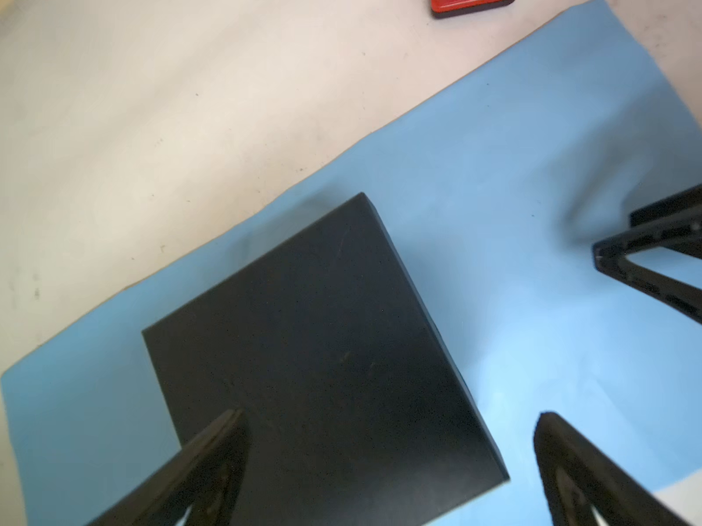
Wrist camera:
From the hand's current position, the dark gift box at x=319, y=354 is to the left.
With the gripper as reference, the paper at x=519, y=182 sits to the right.
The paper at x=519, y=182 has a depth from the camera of 7.8 in.
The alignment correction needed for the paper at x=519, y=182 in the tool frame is 3.5 in to the right and 1.8 in up.
